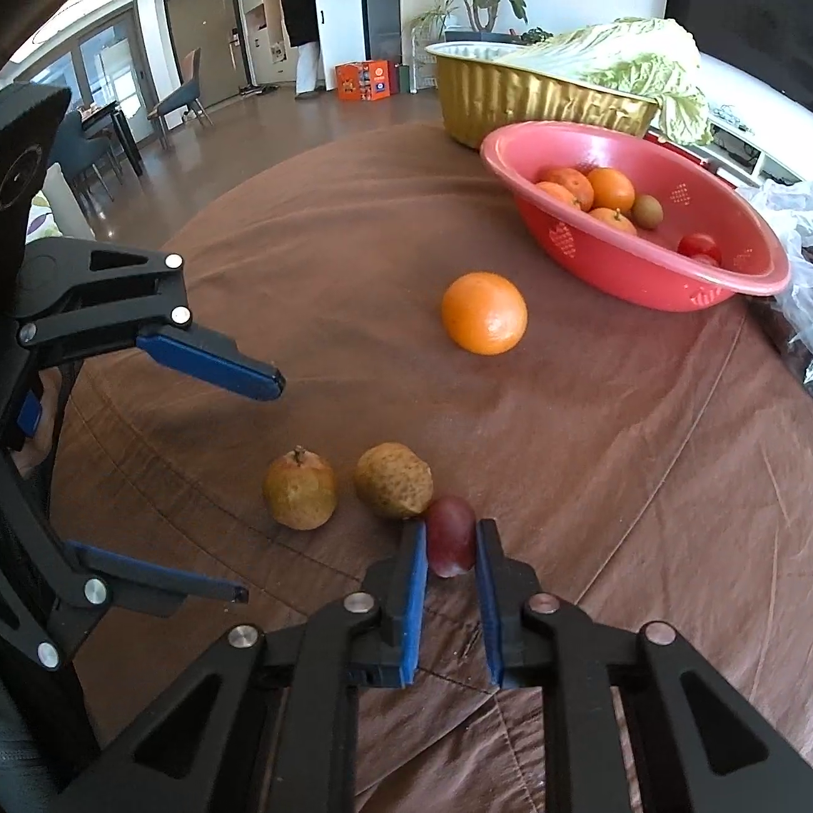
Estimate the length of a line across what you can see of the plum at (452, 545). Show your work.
Physical span ≈ 2.6 cm
Edge pixels: (447, 495), (456, 576)
Span in pixels = √((456 − 447)² + (576 − 495)²) = 81 px
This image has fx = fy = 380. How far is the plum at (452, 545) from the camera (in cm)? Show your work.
Depth = focal length × physical span / span in pixels = 380 × 2.6 / 81 = 12.2 cm
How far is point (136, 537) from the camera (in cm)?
12.1
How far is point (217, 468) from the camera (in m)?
0.14
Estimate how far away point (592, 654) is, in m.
0.06
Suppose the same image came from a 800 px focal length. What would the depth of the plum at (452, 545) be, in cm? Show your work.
Depth = focal length × physical span / span in pixels = 800 × 2.6 / 81 = 25.7 cm
